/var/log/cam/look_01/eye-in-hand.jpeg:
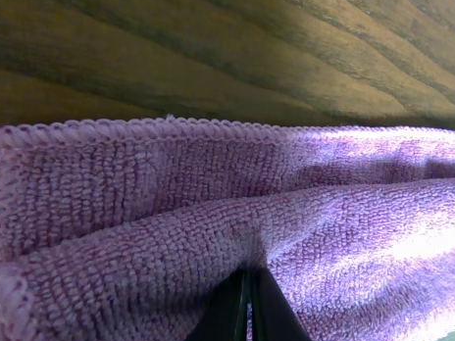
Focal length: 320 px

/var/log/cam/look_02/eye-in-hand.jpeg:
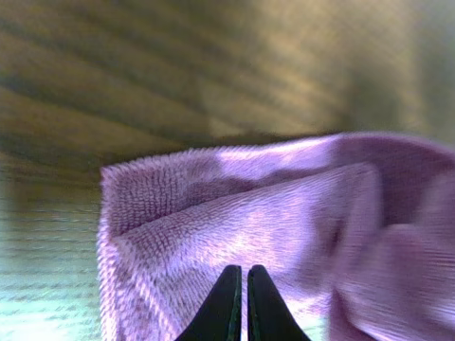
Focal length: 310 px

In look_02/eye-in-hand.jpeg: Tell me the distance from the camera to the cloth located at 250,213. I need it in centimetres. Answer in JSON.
{"answer_cm": 14.3}
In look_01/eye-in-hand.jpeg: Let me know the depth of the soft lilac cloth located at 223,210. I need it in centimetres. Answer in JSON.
{"answer_cm": 8.0}
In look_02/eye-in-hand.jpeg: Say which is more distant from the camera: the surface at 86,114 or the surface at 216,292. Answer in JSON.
{"answer": "surface at 86,114"}
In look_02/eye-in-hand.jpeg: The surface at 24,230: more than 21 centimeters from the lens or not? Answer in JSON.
{"answer": false}
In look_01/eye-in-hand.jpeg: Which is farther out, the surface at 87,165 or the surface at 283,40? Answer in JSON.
{"answer": "surface at 283,40"}
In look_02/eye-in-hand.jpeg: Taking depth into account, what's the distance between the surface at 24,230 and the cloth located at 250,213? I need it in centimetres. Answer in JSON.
{"answer_cm": 8.7}
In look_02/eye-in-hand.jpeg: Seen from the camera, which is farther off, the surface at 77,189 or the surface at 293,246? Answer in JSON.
{"answer": "surface at 293,246"}
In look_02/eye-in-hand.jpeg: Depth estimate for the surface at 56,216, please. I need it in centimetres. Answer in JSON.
{"answer_cm": 10.9}
